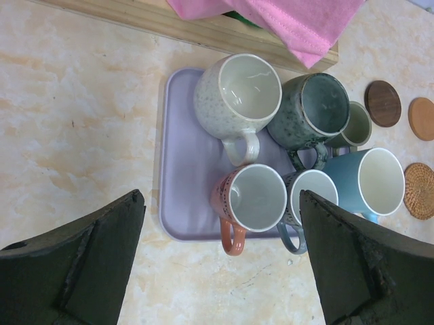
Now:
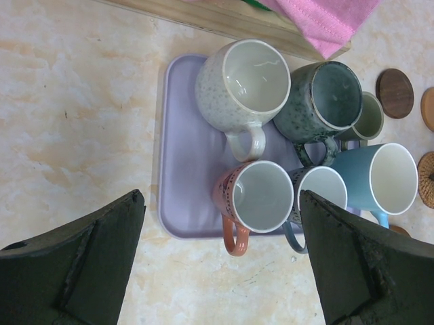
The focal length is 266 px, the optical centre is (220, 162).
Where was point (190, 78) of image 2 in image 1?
[188, 90]
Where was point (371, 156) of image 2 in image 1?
[359, 160]
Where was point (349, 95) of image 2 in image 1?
[337, 104]
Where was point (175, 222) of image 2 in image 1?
[175, 225]
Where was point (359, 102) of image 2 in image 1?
[346, 110]
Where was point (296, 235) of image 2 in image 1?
[291, 238]
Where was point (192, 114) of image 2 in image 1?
[190, 123]
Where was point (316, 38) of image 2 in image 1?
[299, 50]
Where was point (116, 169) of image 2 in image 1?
[119, 175]
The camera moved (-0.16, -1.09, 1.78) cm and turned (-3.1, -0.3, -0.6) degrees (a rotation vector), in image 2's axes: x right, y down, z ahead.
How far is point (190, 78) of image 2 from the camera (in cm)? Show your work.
In image 1: (188, 90)
Lens distortion: small
Without the rotation = (188, 90) rotated by (3.1, 0.3, 0.6) degrees = (190, 74)
Parallax in y = 74 − 78 = -4 px, too small to triangulate
Depth by eye ≈ 32.5 cm
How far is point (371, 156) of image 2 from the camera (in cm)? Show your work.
In image 1: (359, 160)
Lens distortion: small
Without the rotation = (359, 160) rotated by (3.1, 0.3, 0.6) degrees = (361, 147)
Parallax in x = 361 − 371 = -10 px
Pixels from centre = 361 − 220 = 141 px
Depth = (focal length × move right − pixels from centre × move ahead) / parallax = (266 × (-0.16) − 141 × 1.78) / (-10) = (-42.56 − 250.98) / (-10) = -293.54 / (-10) = 29.4 cm
